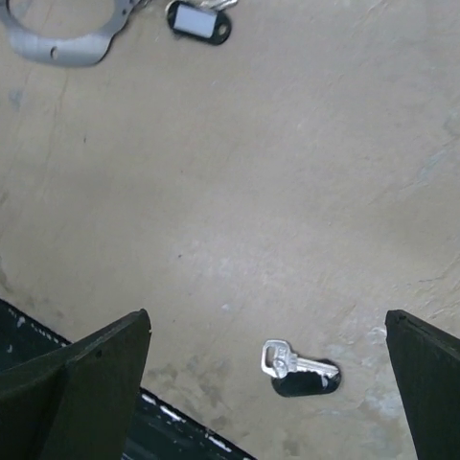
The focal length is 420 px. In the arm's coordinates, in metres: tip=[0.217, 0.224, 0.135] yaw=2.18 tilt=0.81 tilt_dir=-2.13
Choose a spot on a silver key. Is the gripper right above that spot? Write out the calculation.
Silver key: at (281, 363)
Where the gripper would land: (344, 261)
Gap right in the image ≈ -0.041 m
Gap up in the image ≈ -0.071 m
Image right, in the arm's axes = (cos(yaw), sin(yaw)) = (cos(2.18), sin(2.18)) = (-0.572, 0.820)
Image up, in the arm's axes = (-sin(yaw), cos(yaw)) = (-0.820, -0.572)
Move = gap right × image right + gap up × image up = -0.041 × (-0.572, 0.820) + (-0.071) × (-0.820, -0.572) = (0.082, 0.007) m
Goal = tip + move = (0.217, 0.224) + (0.082, 0.007) = (0.299, 0.231) m
Distance to move = √(0.082² + 0.007²) = 0.082 m
Lined up (within 0.02 m)? 0.082 ≥ 0.02, so no
